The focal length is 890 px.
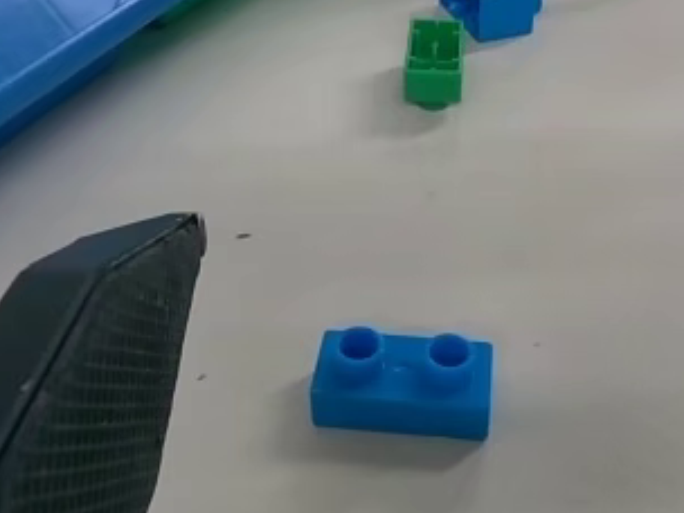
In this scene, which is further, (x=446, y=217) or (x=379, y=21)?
(x=379, y=21)

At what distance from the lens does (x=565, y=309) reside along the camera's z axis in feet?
0.599

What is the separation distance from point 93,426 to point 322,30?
227mm

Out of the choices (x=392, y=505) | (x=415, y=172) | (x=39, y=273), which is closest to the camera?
(x=39, y=273)

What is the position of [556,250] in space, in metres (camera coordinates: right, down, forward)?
(0.048, -0.001, 0.196)

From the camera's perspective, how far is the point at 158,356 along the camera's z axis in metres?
0.090

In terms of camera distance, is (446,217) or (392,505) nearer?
(392,505)

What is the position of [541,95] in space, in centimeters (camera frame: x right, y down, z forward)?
(5.7, -4.6, 24.8)

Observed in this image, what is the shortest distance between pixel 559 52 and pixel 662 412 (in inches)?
5.52

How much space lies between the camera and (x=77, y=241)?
0.089 m

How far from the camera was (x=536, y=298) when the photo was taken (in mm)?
185

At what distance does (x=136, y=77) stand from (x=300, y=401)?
13.3 cm

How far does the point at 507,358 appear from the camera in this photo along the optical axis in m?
0.175

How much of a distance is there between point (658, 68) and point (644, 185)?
62 millimetres

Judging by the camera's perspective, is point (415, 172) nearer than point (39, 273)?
No

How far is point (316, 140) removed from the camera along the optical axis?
0.236 meters

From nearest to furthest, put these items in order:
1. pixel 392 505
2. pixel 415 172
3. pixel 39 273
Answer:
1. pixel 39 273
2. pixel 392 505
3. pixel 415 172

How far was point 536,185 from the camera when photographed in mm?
215

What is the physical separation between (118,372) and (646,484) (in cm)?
10.5

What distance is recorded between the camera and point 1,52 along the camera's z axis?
0.207 metres

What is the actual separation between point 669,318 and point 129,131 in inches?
5.79

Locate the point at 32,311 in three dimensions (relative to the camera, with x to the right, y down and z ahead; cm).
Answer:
(-2.4, 0.4, 7.4)

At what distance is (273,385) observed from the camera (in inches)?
6.86
